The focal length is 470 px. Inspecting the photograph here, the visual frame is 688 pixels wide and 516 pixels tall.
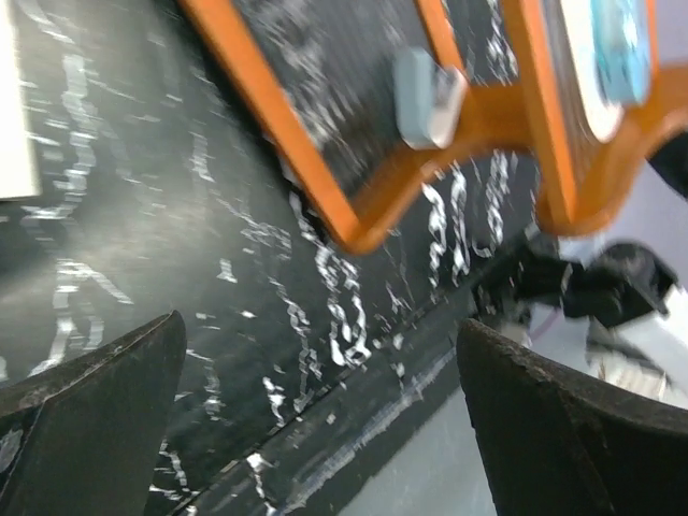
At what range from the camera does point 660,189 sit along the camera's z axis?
69.3 centimetres

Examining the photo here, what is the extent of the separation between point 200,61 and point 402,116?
0.166m

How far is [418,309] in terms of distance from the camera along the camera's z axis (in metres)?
0.447

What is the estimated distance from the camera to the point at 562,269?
532 mm

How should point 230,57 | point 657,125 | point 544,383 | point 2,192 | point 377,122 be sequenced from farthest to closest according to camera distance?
1. point 377,122
2. point 657,125
3. point 230,57
4. point 2,192
5. point 544,383

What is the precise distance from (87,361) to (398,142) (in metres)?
0.326

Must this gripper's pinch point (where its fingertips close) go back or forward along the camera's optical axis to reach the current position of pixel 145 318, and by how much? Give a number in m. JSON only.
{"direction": "forward", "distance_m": 0.109}

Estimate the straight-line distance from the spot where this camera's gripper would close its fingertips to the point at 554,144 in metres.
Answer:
0.151

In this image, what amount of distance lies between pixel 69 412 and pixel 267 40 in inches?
10.25

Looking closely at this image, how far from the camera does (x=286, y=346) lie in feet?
1.104

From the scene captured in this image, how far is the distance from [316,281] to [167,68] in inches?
6.82

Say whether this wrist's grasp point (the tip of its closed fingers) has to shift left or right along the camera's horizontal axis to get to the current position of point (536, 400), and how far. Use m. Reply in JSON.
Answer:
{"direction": "right", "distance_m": 0.046}

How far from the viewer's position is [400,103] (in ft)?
1.203

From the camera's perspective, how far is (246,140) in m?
0.286

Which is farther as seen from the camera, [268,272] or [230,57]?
[268,272]

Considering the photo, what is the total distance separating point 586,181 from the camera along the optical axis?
25.8cm

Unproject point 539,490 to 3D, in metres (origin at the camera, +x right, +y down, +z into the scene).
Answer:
(0.037, 0.044, 0.089)

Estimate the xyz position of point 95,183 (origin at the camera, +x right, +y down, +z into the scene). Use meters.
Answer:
(-0.125, -0.038, 0.228)

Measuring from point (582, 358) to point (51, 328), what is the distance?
832 millimetres

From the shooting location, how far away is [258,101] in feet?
0.854

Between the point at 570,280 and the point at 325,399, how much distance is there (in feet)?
1.023

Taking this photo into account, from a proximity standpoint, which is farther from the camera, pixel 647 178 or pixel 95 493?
pixel 647 178

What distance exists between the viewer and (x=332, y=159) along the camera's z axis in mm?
338

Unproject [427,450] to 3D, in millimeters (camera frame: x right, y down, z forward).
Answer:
(90, 209, 503)

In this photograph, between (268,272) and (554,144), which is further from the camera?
(268,272)

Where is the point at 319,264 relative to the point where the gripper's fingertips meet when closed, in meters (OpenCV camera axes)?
(-0.009, -0.014, 0.198)

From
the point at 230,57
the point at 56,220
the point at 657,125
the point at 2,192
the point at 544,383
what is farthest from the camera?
the point at 657,125
